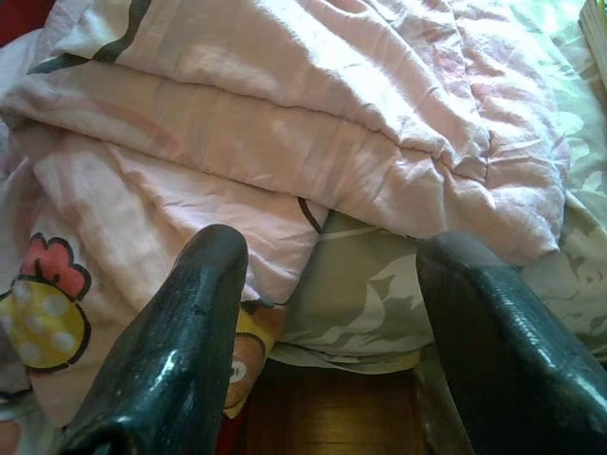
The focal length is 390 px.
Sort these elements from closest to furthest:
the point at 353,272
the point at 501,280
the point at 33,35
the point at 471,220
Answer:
the point at 501,280 < the point at 471,220 < the point at 353,272 < the point at 33,35

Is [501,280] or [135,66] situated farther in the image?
[135,66]

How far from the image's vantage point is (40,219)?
0.251m

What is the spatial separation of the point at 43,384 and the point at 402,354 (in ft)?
0.899

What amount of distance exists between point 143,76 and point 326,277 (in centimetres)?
17.5

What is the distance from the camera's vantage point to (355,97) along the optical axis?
22.2 centimetres

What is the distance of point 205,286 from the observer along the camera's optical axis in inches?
2.70

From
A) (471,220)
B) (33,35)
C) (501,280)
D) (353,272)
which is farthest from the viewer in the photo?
(33,35)

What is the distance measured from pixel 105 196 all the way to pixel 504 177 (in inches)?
9.48

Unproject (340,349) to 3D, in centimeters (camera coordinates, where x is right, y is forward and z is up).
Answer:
(2.9, 32.1, -10.2)

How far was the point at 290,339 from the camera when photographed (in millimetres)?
304

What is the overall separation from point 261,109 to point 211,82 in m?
0.035

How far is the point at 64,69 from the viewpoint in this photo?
23.8 cm

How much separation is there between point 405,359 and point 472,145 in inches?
8.00

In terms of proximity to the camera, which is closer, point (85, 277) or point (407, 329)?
point (85, 277)

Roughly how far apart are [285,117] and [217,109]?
0.142 feet

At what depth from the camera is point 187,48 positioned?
0.748 feet

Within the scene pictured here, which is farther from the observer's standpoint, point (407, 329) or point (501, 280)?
point (407, 329)

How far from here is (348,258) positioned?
0.257 metres

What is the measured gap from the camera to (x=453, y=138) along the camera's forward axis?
227 mm

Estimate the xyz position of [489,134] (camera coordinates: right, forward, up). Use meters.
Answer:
(0.112, 0.228, 0.057)

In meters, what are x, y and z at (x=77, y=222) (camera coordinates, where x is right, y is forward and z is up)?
(-0.143, 0.238, 0.004)

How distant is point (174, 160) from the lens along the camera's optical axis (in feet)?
0.799
